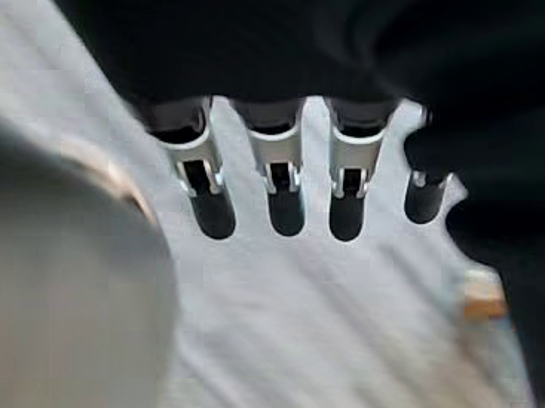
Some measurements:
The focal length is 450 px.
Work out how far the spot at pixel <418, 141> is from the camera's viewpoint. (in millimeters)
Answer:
Roughly 69 mm
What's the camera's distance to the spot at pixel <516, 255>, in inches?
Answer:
Roughly 2.4 in
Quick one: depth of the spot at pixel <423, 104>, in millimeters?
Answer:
Roughly 67 mm
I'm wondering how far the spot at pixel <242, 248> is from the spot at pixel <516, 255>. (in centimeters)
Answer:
Roughly 53.3 cm
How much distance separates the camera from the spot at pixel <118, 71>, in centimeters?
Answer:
Roughly 9.0 cm
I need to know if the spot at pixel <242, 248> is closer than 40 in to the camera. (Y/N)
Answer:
Y
